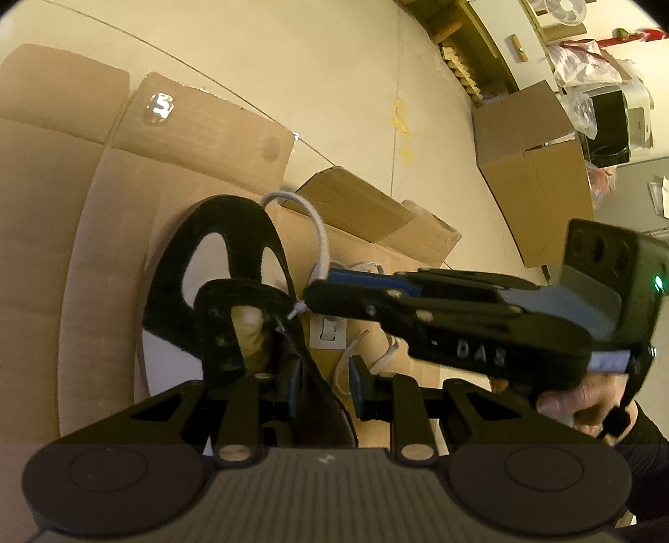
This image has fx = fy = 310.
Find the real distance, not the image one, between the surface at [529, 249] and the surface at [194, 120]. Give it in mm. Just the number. 1174
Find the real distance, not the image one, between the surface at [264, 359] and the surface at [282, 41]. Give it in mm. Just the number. 383
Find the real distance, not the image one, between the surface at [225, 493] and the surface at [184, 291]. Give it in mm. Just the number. 127
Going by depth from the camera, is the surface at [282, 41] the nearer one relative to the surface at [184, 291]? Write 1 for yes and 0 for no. 0
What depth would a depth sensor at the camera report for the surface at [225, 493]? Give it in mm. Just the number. 45
